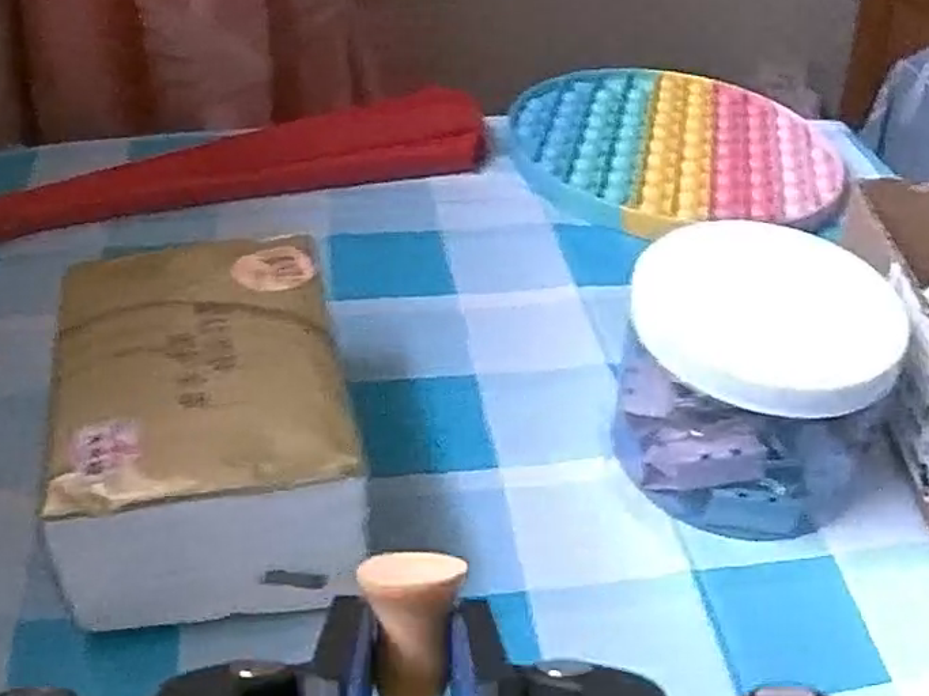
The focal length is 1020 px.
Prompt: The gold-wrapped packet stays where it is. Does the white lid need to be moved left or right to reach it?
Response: left

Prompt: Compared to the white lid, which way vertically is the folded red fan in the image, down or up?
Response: up

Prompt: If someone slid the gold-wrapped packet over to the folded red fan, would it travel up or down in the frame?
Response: up

